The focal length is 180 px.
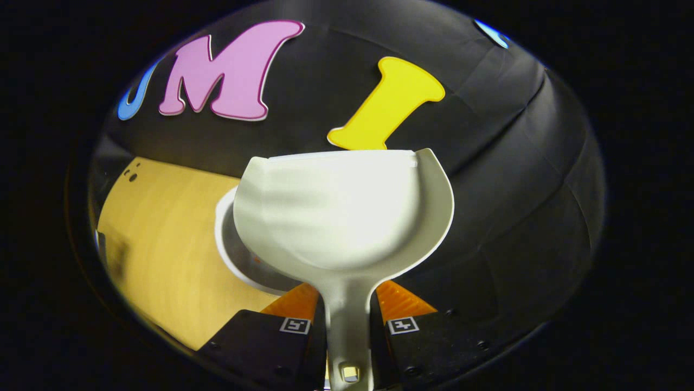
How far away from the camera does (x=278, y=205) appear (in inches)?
6.63

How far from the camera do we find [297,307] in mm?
83

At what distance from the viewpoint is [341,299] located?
0.10m

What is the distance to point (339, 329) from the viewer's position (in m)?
0.07

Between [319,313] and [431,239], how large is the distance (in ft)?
0.35

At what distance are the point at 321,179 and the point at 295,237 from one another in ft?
0.23

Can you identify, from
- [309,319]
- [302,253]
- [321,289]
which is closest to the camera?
[309,319]

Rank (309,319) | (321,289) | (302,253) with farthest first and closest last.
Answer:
(302,253), (321,289), (309,319)

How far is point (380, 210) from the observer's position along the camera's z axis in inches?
6.56

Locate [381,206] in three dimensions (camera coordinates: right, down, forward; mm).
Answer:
(33, 7, 168)

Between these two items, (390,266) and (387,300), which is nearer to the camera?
(387,300)

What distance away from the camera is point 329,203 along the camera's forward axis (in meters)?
0.17

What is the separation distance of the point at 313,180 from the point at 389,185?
0.263 ft

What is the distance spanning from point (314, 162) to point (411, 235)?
0.13m

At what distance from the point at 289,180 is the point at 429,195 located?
14.7 centimetres

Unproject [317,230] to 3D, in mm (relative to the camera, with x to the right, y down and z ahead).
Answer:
(-28, 33, 159)

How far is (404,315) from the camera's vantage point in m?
0.07

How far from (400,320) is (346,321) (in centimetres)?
3.5

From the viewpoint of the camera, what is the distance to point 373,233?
0.515ft

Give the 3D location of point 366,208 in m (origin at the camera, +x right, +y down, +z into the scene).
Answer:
(0.018, 0.009, 0.168)

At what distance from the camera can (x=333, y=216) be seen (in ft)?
0.54

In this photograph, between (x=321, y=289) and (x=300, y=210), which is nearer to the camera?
(x=321, y=289)
